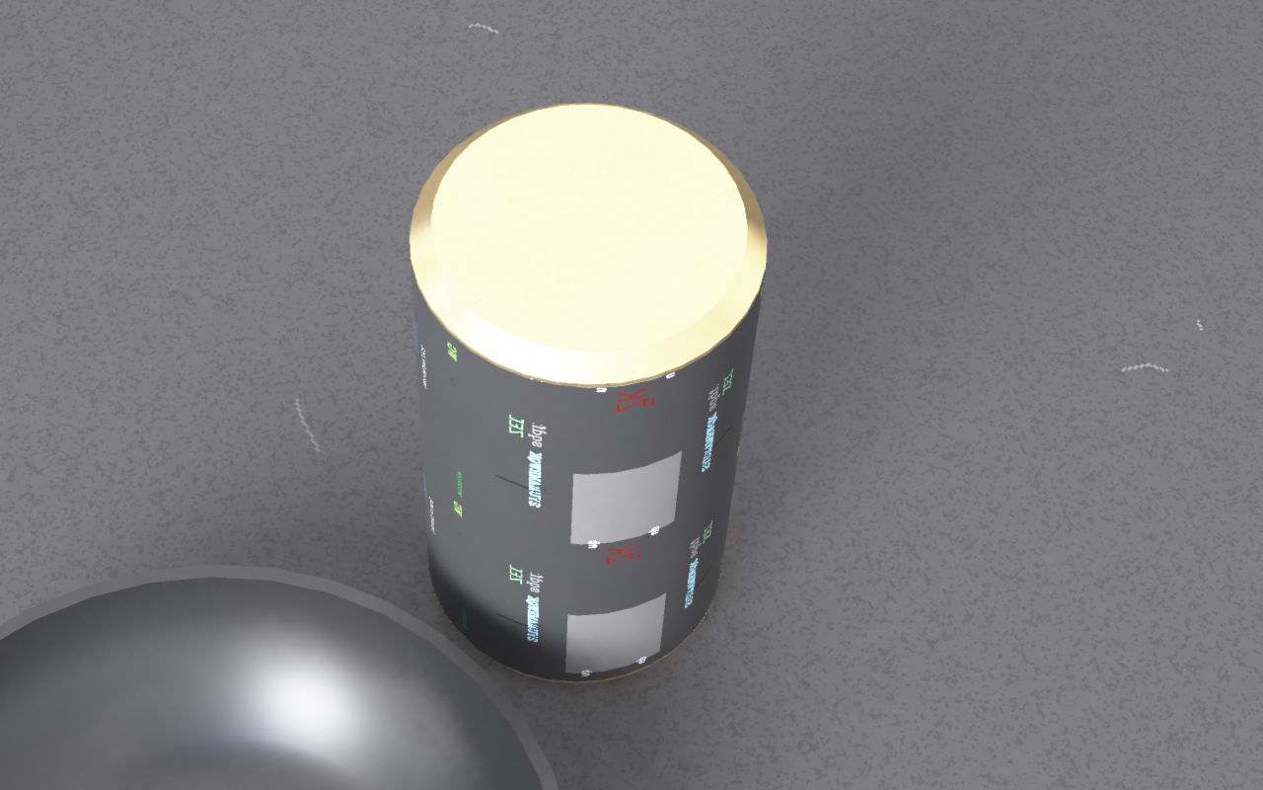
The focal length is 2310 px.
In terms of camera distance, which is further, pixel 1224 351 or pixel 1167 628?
pixel 1224 351

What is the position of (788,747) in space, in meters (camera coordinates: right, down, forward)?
(0.034, 0.076, 0.499)

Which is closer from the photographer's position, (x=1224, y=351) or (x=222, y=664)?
(x=222, y=664)

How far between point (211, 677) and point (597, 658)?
8.1cm

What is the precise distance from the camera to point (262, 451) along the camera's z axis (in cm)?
53.6

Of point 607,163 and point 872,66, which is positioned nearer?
point 607,163

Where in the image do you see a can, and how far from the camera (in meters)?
(582, 382), 0.407 meters

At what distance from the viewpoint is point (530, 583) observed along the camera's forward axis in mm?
468

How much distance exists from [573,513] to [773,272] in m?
0.147

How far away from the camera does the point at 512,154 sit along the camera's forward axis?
431mm

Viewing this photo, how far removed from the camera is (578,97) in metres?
0.603

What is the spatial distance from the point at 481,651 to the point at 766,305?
0.393ft

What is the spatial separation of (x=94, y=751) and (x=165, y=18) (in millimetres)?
219

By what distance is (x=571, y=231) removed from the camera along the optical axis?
0.422 meters

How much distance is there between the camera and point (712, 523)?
47.5 centimetres

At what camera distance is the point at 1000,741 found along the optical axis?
19.78 inches

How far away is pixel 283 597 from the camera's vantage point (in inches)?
18.82

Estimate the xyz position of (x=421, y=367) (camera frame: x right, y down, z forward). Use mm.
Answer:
(-40, -5, 441)
